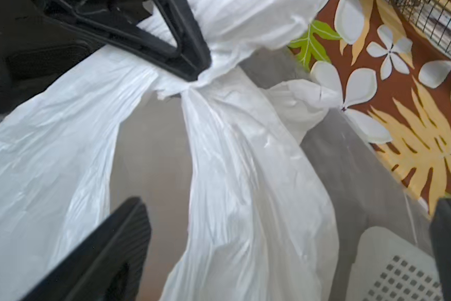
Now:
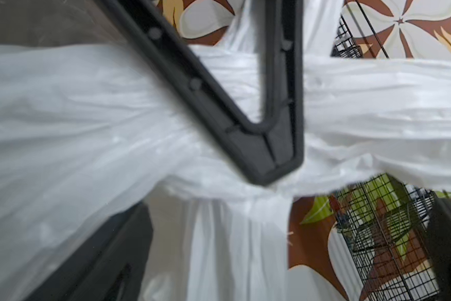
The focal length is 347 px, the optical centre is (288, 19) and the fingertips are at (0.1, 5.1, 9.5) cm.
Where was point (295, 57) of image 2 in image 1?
[173, 5]
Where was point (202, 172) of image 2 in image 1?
[164, 84]
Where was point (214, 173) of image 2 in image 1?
[170, 83]
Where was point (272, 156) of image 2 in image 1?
[191, 65]
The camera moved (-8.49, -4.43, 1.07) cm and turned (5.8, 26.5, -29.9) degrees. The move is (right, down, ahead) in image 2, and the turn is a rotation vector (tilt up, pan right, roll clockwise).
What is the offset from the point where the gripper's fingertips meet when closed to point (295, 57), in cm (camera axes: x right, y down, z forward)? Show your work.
Match in image 1: (173, 5)
Lens distortion: small
With the camera's turn undone = (173, 5) rotated by (-5.8, -26.5, 29.9) degrees = (-22, -82)
Parallax in x = -22 − 295 = -317 px
Pixels from centre = -22 − 288 = -310 px
Depth = (focal length × move right − pixels from centre × move ahead) / parallax = (347 × (-8.49) − (-310) × 1.07) / (-317) = (-2946.03 − (-331.7)) / (-317) = -2614.33 / (-317) = 8.2 cm
Right of the camera = (x − centre x) × depth / focal length = (295 − 288) × 8.2 / 347 = 0.2 cm
Down from the camera = (y − centre y) × depth / focal length = (57 − 19) × 8.2 / 347 = 0.9 cm
Offset = (right, down, depth) − fingertips = (0.2, 0.9, 8.2) − (0.1, 5.1, 9.5) = (0.1, -4.2, -1.3) cm
Is that point where the fingertips would close? no
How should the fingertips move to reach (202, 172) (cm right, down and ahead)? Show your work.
Match in image 1: (164, 84)
Lens distortion: small
With the camera's turn undone = (164, 84) rotated by (-5.8, -26.5, 29.9) degrees = (-108, -1)
Parallax in x = -108 − 202 = -310 px
Pixels from centre = -108 − 288 = -396 px
Depth = (focal length × move right − pixels from centre × move ahead) / parallax = (347 × (-8.49) − (-396) × 1.07) / (-310) = (-2946.03 − (-423.72)) / (-310) = -2522.31 / (-310) = 8.1 cm
Right of the camera ≈ -2.0 cm
Down from the camera ≈ 3.4 cm
Offset = (right, down, depth) − fingertips = (-2.0, 3.4, 8.1) − (0.1, 5.1, 9.5) = (-2.1, -1.7, -1.4) cm
Is that point where the fingertips would close? no
